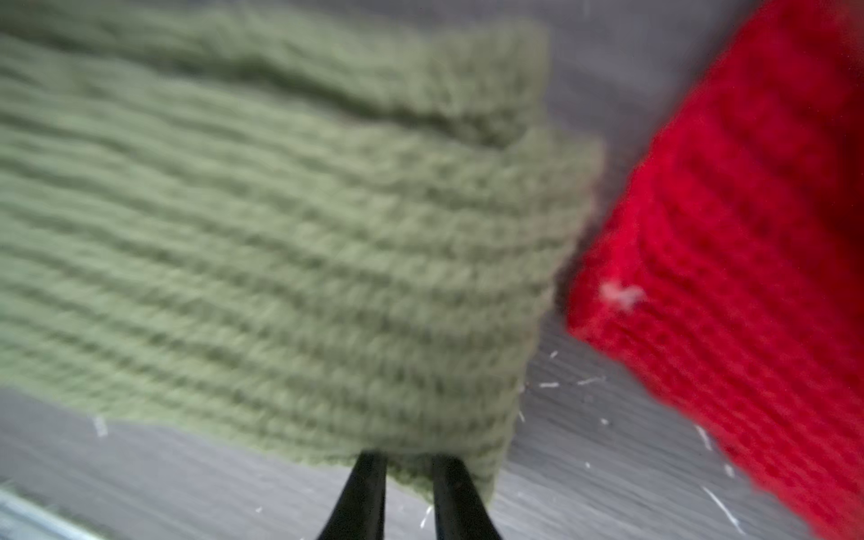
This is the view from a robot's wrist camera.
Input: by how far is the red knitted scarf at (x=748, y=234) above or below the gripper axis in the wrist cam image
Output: Up: 6.8 cm.
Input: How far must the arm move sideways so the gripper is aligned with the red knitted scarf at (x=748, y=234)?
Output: Right: 6.1 cm.
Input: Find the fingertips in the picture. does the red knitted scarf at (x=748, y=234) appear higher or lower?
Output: Higher.
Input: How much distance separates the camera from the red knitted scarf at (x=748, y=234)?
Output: 5.7 cm.
